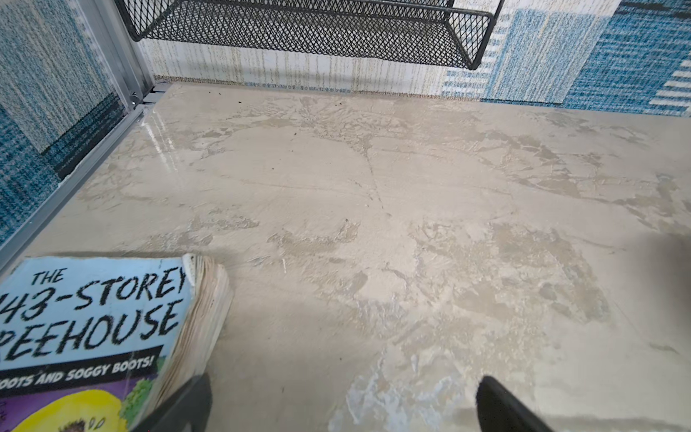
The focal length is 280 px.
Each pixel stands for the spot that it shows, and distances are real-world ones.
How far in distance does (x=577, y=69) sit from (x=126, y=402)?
575 millimetres

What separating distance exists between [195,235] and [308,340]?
109mm

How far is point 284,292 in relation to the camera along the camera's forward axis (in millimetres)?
182

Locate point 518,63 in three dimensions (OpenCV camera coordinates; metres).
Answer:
(0.247, -0.203, 0.389)

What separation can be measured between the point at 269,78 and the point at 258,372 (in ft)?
1.09

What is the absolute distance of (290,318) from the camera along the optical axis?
6.79 inches

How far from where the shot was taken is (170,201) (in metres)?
0.22

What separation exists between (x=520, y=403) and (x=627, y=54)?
20.77 inches

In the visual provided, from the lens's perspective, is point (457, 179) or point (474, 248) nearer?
point (474, 248)

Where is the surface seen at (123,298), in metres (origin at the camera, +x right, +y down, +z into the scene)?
(-0.115, 0.040, 0.148)

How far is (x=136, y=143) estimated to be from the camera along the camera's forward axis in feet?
0.86

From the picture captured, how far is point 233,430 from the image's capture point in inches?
5.51

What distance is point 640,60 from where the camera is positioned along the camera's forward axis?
38.4 cm

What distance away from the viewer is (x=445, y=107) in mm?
325

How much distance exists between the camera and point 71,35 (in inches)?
12.30

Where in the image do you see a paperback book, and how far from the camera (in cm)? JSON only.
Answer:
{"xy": [68, 333], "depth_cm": 13.9}

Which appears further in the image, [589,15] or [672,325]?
[589,15]

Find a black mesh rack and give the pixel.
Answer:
(305, 22)

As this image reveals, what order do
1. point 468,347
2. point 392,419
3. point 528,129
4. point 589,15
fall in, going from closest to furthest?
point 392,419, point 468,347, point 528,129, point 589,15
